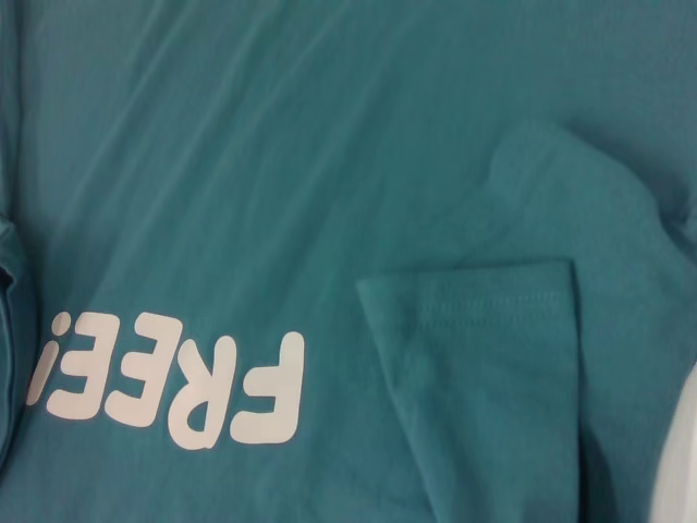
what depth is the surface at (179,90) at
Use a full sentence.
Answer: The surface at (179,90) is at a depth of 15 inches.
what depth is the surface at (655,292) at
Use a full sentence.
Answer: The surface at (655,292) is at a depth of 9 inches.
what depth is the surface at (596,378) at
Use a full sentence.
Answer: The surface at (596,378) is at a depth of 9 inches.
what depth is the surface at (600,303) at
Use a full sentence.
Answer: The surface at (600,303) is at a depth of 9 inches.
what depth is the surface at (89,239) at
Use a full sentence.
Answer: The surface at (89,239) is at a depth of 15 inches.
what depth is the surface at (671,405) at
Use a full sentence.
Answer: The surface at (671,405) is at a depth of 8 inches.
